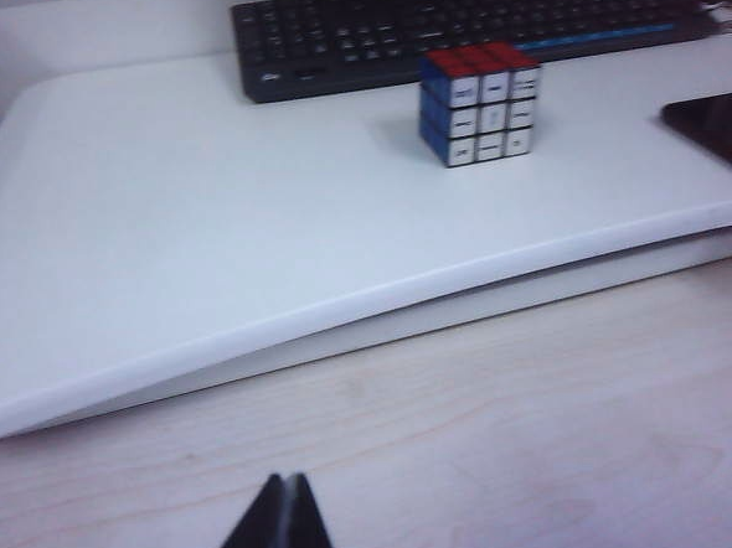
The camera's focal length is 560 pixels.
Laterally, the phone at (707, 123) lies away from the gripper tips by two hundred thirty-five millimetres right.
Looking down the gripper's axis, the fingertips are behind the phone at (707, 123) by two hundred ninety-two millimetres.
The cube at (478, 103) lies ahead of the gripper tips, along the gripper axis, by two hundred seventy-four millimetres.
